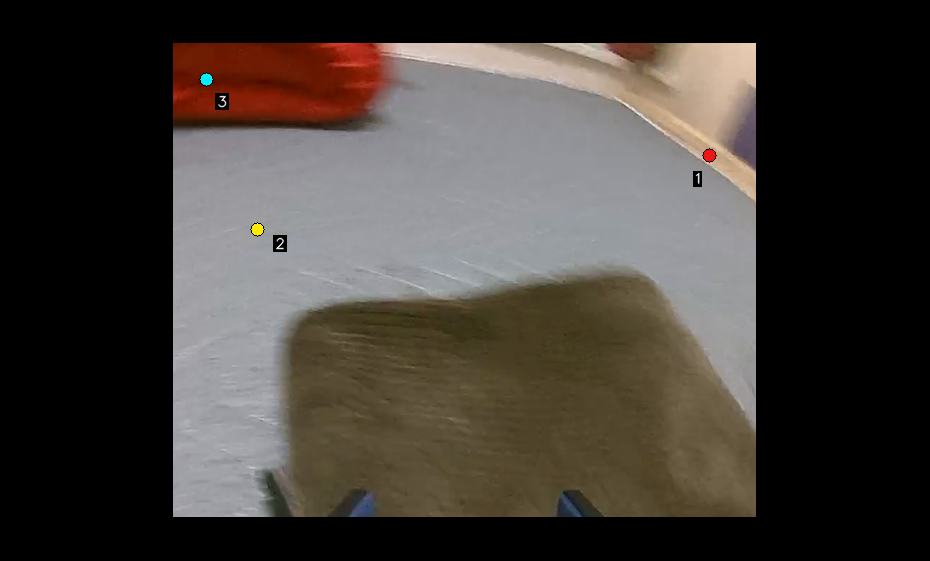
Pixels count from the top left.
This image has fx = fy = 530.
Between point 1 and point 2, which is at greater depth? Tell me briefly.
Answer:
That would be point 1.
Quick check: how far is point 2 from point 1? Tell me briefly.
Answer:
Around 117.5 centimeters.
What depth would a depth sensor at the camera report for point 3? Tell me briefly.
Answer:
Close to 65.1 centimeters.
